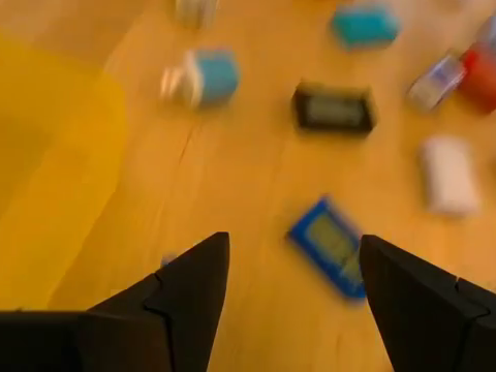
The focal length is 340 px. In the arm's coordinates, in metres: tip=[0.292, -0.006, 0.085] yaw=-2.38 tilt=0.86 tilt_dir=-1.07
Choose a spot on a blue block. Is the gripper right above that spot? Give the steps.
Blue block: pixel (330, 246)
Going straight down, the gripper lands at: (232, 296)
Offset right in the image ≈ 0.059 m
Offset up in the image ≈ 0.031 m
Image right, in the arm's axes = (cos(yaw), sin(yaw)) = (cos(-2.38), sin(-2.38)) = (-0.724, -0.690)
Image up, in the arm's axes = (-sin(yaw), cos(yaw)) = (0.690, -0.724)
Move = offset right * image right + offset up * image up = 0.059 * (-0.724, -0.690) + 0.031 * (0.690, -0.724) = (-0.021, -0.063) m
Target = tip + move = (0.292, -0.006) + (-0.021, -0.063) = (0.271, -0.069) m
Length of the move = sqrt((-0.021)^2 + (-0.063)^2) = 0.066 m
Lined up (within 0.02 m)? 0.066 >= 0.02, so no
